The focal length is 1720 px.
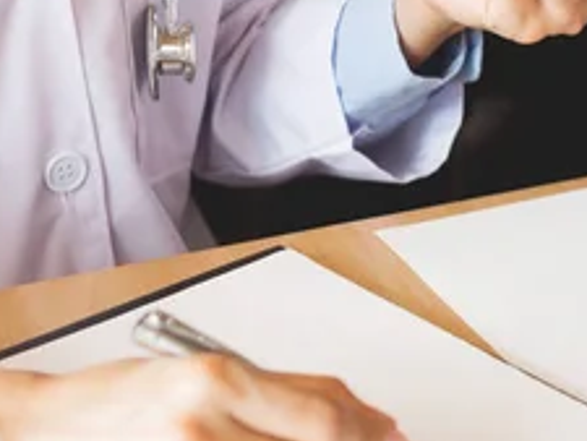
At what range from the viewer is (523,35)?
2.94 ft

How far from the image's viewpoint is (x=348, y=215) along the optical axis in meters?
1.39

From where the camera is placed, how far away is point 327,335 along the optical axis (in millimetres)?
751

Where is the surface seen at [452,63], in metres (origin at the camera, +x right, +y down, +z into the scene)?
(0.10, -0.10, 1.04)

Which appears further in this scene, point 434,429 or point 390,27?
point 390,27

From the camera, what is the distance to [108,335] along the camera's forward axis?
0.76 metres

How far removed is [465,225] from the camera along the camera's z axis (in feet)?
2.82

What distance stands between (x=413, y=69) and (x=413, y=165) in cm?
9

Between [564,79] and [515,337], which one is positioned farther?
[564,79]

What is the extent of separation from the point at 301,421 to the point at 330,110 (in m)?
0.48

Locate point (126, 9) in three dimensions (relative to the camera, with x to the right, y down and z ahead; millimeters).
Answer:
(-98, -125, 1021)

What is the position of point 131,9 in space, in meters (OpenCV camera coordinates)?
(-0.10, -0.13, 1.03)

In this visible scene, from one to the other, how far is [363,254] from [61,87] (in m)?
0.25

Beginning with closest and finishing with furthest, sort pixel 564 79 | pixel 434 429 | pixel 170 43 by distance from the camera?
pixel 434 429 < pixel 170 43 < pixel 564 79

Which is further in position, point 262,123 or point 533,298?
point 262,123

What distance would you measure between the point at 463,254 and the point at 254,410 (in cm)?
24

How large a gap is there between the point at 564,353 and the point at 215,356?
185 mm

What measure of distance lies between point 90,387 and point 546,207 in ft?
1.03

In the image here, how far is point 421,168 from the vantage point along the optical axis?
3.59 ft

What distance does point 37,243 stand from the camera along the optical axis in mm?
1023

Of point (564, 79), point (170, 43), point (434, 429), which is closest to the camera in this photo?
point (434, 429)

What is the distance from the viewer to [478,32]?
103cm

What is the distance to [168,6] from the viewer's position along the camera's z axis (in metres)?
1.02
